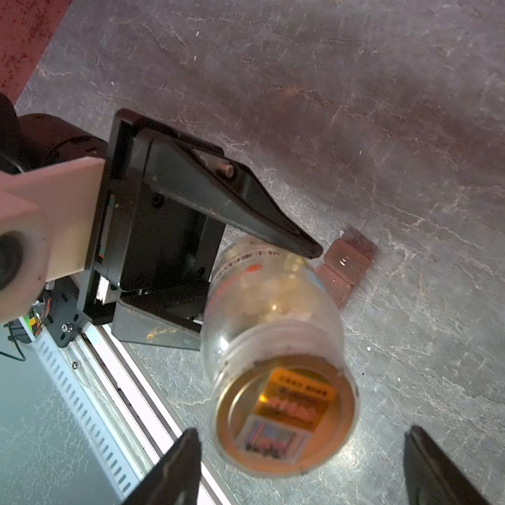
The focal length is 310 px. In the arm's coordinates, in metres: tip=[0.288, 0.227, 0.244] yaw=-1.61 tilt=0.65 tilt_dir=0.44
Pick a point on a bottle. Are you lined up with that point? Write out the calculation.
Bottle: at (271, 309)
Spot straight below the gripper: (294, 449)
Gap right in the picture ≈ -0.005 m
Gap up in the picture ≈ 0.039 m
Picture right, in the arm's axes = (cos(yaw), sin(yaw)) = (cos(-1.61), sin(-1.61)) = (-0.039, -0.999)
Picture up, in the arm's axes = (-sin(yaw), cos(yaw)) = (0.999, -0.039)
Move = gap right × picture right + gap up × picture up = -0.005 × (-0.039, -0.999) + 0.039 × (0.999, -0.039) = (0.039, 0.003) m
New position = tip + move = (0.288, 0.227) + (0.039, 0.003) = (0.327, 0.230) m
Distance to move = √(0.039² + 0.003²) = 0.039 m
Lined up (within 0.02 m)? 0.039 ≥ 0.02, so no
